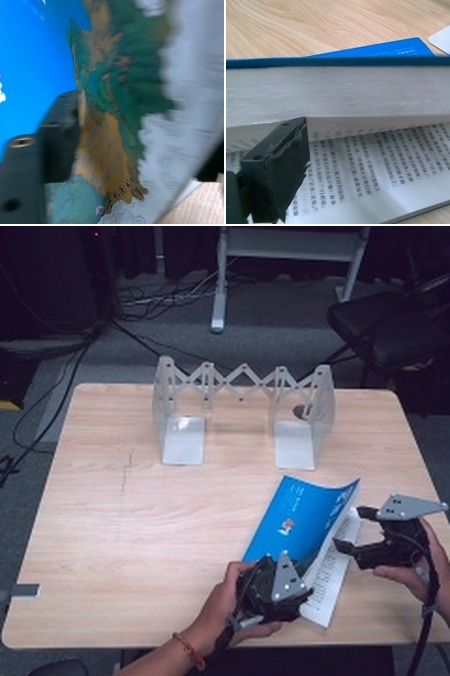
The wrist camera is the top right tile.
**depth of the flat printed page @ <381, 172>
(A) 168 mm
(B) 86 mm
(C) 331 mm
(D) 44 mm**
A

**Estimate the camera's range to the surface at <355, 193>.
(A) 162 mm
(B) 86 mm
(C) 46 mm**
A

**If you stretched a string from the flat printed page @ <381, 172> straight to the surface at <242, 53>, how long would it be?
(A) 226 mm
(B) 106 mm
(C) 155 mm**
A

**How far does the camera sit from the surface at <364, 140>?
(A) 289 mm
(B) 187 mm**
B

